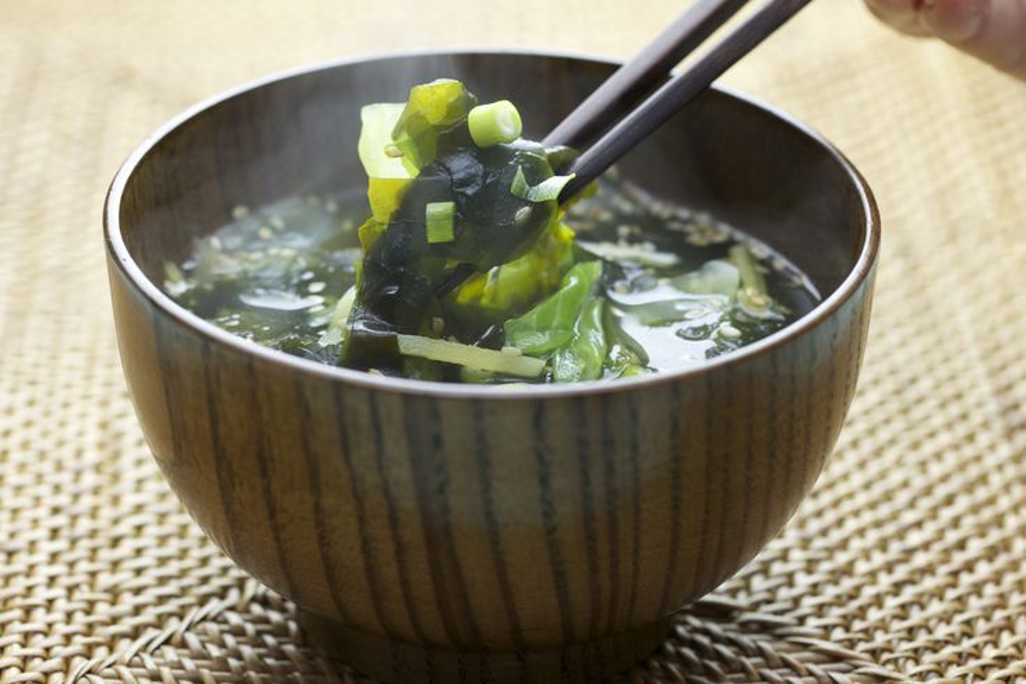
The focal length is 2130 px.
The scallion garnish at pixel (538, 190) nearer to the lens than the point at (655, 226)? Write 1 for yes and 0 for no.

1

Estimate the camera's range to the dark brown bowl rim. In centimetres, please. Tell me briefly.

I'd estimate 29.6 cm.

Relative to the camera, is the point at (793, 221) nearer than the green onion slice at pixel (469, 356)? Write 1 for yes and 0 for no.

0

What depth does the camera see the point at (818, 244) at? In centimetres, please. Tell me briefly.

Estimated at 38.6 cm.

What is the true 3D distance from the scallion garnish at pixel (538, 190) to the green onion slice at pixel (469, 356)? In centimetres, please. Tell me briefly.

Best guess: 3.1 cm.

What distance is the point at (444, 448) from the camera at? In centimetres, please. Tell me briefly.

Maybe 29.7 cm.

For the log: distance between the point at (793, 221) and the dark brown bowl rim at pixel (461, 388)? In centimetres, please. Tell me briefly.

Somewhere around 11.8 cm.

